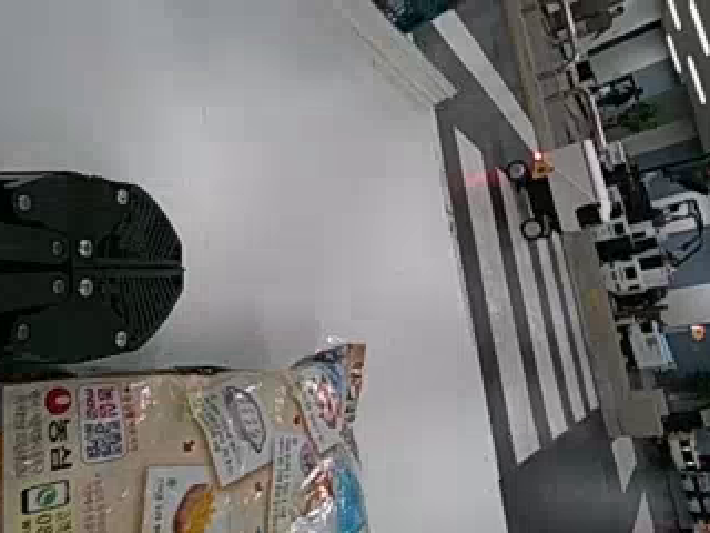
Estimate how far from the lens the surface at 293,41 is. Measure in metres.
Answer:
Along the camera's viewing axis, the surface at 293,41 is 0.410 metres out.
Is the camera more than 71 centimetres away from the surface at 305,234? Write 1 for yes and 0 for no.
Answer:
0
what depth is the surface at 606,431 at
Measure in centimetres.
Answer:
The surface at 606,431 sits 568.2 centimetres from the camera.
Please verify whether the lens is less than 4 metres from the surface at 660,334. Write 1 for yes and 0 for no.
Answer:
0
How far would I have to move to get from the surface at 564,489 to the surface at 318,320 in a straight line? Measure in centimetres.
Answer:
Going straight from the surface at 564,489 to the surface at 318,320 covers 402.7 centimetres.
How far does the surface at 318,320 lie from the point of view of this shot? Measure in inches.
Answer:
The surface at 318,320 appears at a camera distance of 13.8 inches.
